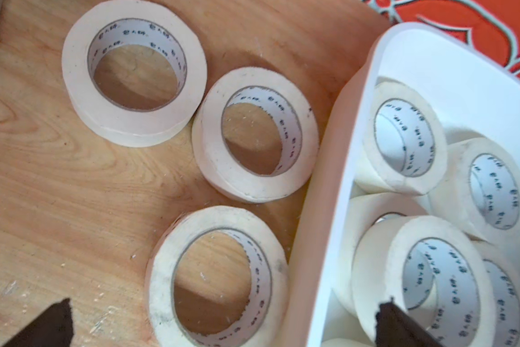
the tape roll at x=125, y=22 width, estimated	5 inches
